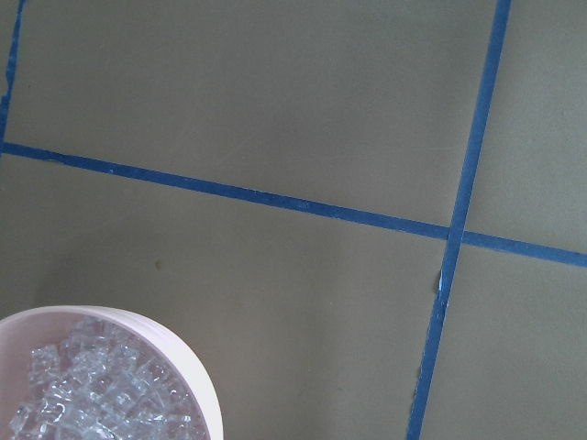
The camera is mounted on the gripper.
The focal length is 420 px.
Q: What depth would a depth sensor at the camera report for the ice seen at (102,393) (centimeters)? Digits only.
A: 31.7
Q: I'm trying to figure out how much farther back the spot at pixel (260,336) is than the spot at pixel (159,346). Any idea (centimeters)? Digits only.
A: 8.7
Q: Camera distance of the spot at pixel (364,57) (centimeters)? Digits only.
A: 33.9
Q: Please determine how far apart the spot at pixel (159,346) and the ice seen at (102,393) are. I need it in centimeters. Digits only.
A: 9.6
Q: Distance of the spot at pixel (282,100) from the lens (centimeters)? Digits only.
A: 34.8
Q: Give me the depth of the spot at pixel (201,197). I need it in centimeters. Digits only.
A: 35.6
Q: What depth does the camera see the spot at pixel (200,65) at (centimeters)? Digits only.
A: 35.6
